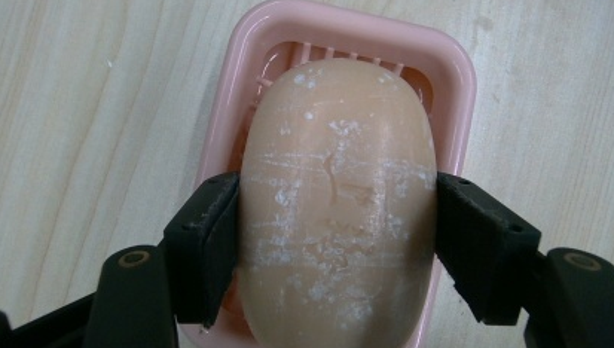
distance camera to pixel (168, 45): 0.14 meters
viewer distance to pixel (506, 332): 0.14 meters
sensor-to-pixel (219, 332) distance: 0.11 meters
camera-to-pixel (257, 45) distance: 0.12 meters
point-to-point distance pixel (219, 332)–pixel (63, 11): 0.15 meters
range to pixel (63, 11): 0.14 meters
camera-to-pixel (40, 231) distance: 0.14 meters
pixel (104, 185) camera distance: 0.14 meters
